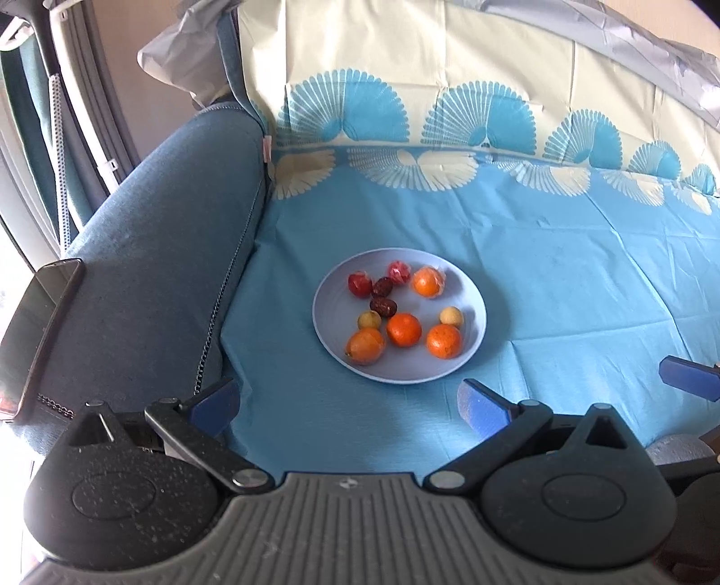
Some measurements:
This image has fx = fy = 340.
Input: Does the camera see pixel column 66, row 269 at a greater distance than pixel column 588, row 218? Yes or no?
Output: no
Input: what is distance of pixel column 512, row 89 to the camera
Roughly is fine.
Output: 55 cm
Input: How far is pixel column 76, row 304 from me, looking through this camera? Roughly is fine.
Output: 21 cm
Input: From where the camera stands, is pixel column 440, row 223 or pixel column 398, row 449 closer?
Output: pixel column 398, row 449
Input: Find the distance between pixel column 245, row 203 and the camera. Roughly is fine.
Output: 50 cm
